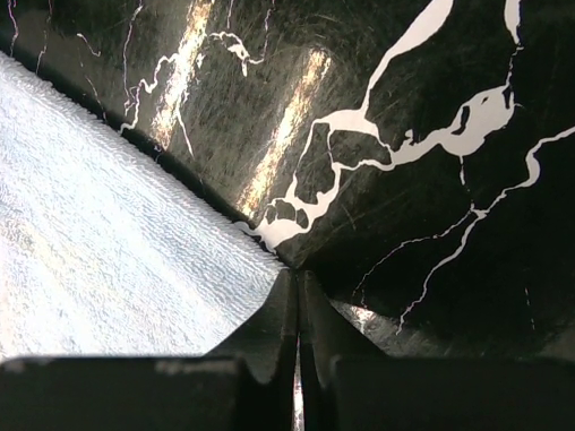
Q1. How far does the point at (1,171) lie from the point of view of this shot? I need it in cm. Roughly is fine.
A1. Looks like 21 cm.

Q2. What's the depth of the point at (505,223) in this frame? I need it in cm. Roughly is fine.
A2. Around 12 cm.

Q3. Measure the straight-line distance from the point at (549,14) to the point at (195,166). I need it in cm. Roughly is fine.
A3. Roughly 12 cm.

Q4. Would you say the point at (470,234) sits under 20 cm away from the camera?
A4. Yes

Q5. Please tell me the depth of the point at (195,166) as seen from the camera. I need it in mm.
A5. I'd say 161 mm.

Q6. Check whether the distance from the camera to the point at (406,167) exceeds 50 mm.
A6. Yes

